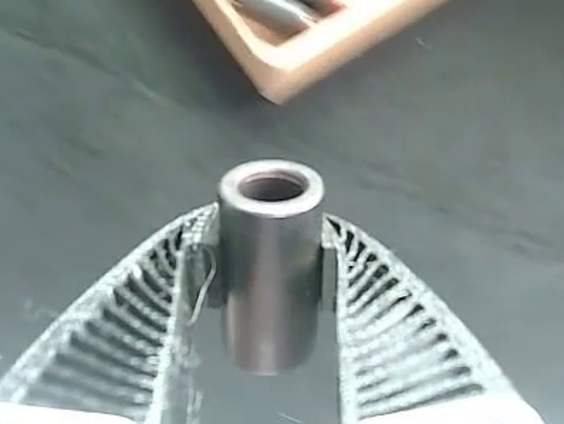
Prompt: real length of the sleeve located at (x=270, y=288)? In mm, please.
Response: 44 millimeters

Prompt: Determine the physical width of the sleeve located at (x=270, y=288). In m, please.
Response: 0.020 meters

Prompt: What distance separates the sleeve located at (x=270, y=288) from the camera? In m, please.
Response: 0.121 meters

